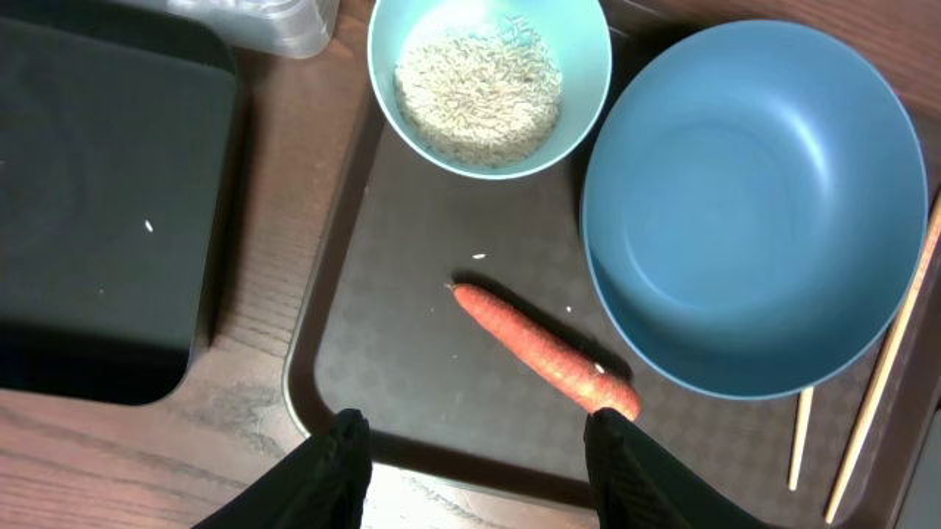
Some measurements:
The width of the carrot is 2 cm.
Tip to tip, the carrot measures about 12 cm.
